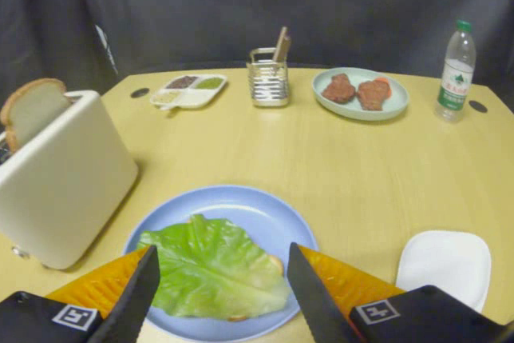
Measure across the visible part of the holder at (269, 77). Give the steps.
Real size ≈ 7.9 cm
Edge pixels: (248, 79), (287, 74)
Size in pixels = √((287 − 248)² + (79 − 74)²) = 39 px
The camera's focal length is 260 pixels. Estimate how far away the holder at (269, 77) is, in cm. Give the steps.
Depth = focal length × real size ÷ size in pixels = 260 × 7.9 ÷ 39 = 52.7 cm
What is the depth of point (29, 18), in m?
0.505
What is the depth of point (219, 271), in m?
0.233
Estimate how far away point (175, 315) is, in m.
0.205
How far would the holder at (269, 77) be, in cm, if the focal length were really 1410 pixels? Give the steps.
Depth = focal length × real size ÷ size in pixels = 1410 × 7.9 ÷ 39 = 285.6 cm
